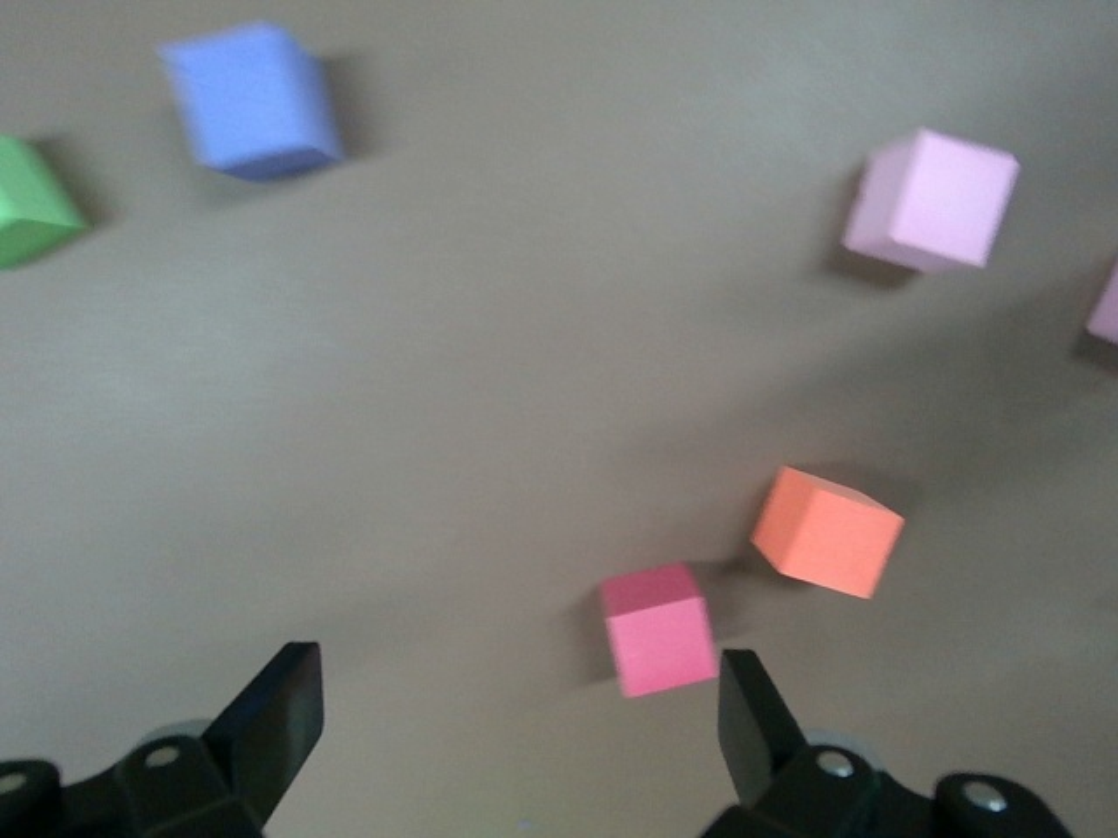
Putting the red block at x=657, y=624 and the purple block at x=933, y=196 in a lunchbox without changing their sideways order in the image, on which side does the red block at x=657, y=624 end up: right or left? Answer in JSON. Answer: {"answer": "left"}
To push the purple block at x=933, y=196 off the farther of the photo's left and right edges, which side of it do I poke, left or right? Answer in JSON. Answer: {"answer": "right"}
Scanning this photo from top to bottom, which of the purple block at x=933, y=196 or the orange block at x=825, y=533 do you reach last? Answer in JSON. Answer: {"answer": "the orange block"}
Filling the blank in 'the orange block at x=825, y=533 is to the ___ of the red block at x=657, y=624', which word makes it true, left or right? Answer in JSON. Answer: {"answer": "right"}
